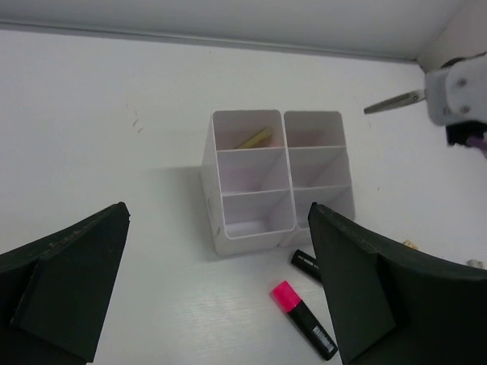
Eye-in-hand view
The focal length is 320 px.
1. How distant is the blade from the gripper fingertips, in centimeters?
I'd put it at 29.0cm.
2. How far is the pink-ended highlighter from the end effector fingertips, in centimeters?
Estimated at 30.3cm.
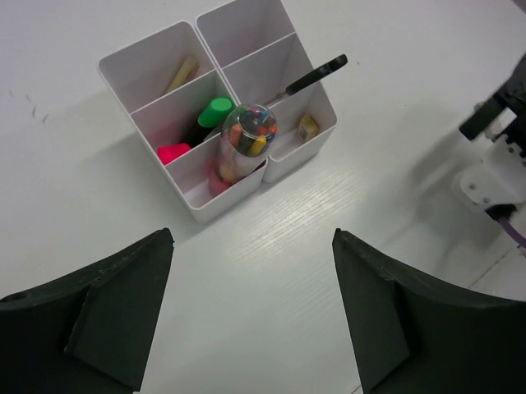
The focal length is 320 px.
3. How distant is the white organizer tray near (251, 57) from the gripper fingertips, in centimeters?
I'd put it at 23.6cm.
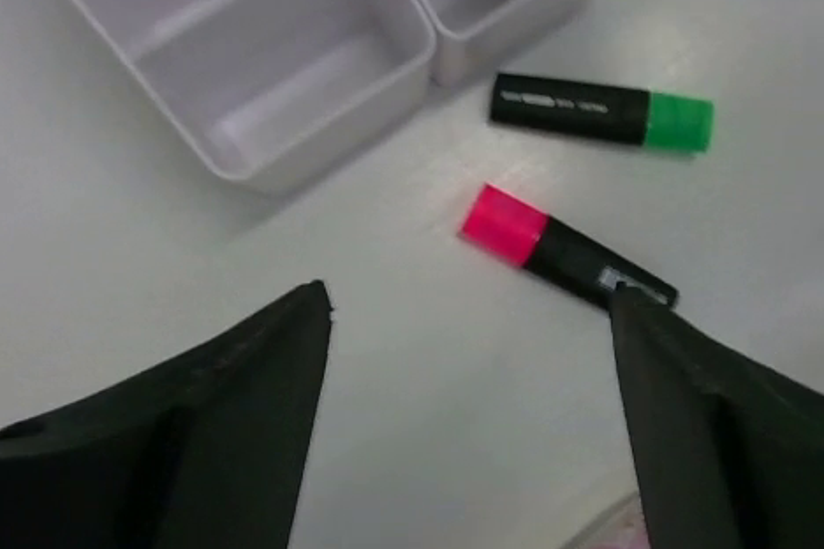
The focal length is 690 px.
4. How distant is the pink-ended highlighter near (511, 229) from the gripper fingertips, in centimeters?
I'd put it at 15.4cm.
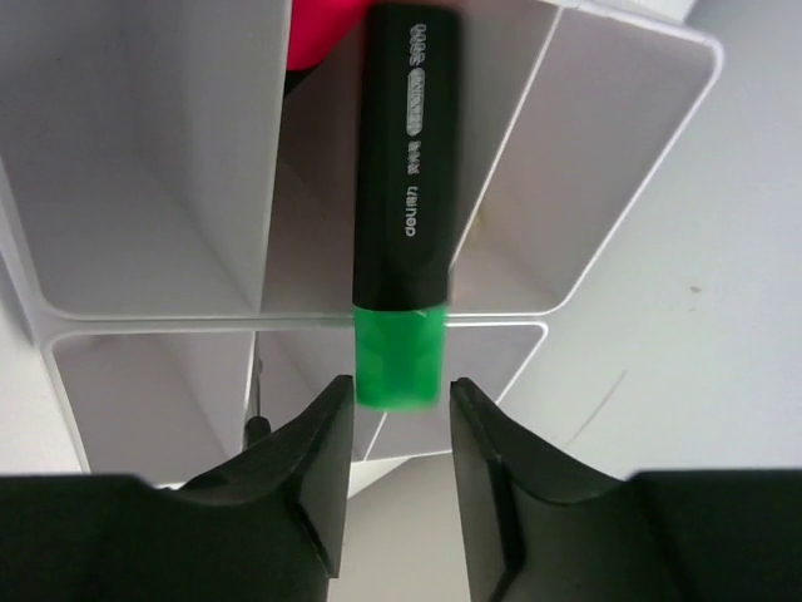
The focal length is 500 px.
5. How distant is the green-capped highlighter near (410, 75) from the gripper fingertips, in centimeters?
I'd put it at 8.3cm.
